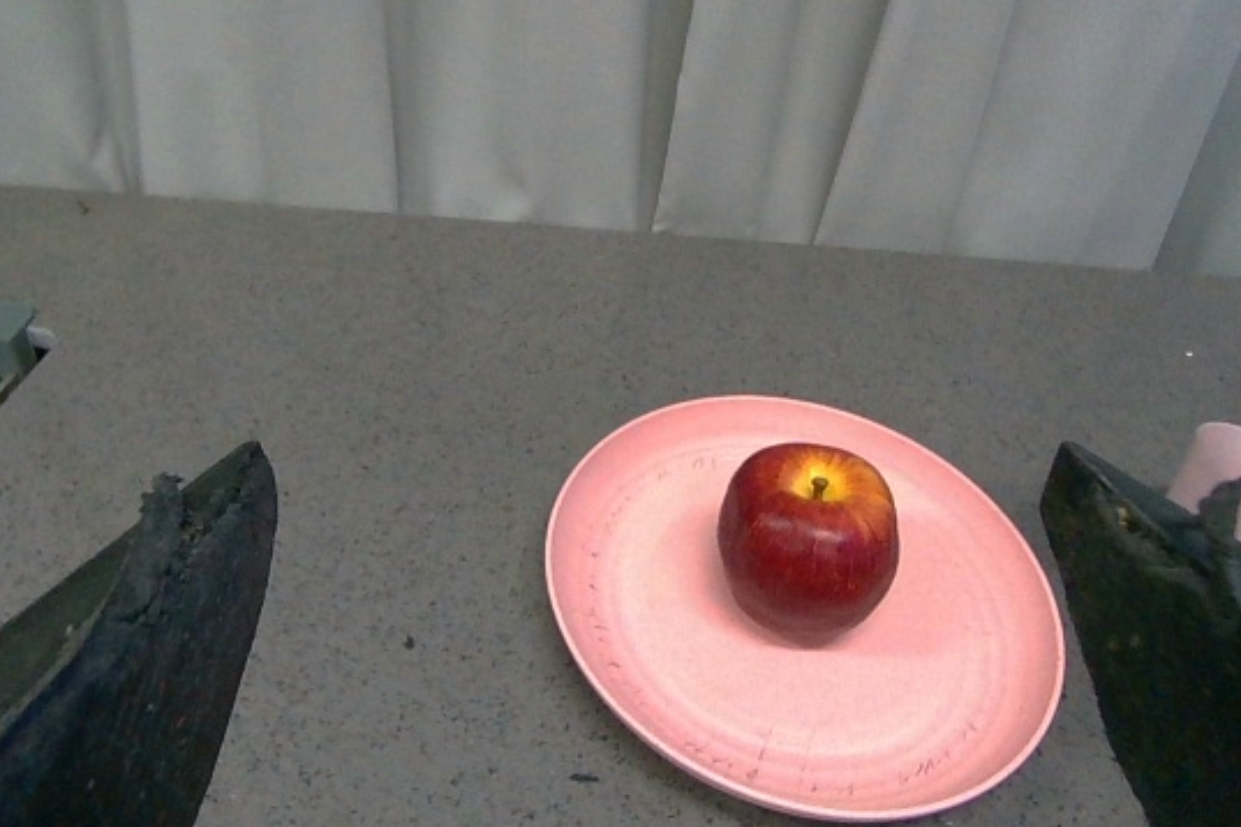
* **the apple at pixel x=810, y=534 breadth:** 7 centimetres
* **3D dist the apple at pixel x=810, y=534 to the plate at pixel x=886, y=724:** 9 centimetres
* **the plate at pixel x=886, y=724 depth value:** 38 centimetres
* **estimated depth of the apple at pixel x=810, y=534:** 37 centimetres
